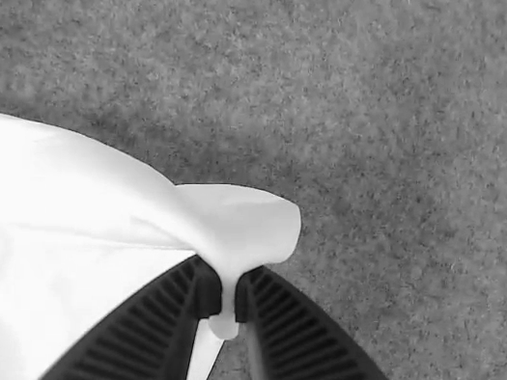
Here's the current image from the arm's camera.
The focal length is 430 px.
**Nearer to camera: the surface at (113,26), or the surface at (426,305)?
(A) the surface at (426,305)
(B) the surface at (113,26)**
B

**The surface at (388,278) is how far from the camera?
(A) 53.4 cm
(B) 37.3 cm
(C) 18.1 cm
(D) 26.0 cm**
D

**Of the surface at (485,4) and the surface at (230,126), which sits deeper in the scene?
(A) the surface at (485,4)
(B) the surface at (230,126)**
A

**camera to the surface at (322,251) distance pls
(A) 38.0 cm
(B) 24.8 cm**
B

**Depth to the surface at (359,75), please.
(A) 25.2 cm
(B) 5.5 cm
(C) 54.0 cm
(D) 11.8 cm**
A

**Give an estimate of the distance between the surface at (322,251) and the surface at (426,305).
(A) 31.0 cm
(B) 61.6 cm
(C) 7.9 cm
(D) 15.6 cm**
C

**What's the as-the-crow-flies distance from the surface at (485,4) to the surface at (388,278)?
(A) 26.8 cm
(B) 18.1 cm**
B

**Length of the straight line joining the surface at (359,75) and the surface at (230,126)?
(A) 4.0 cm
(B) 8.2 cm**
B

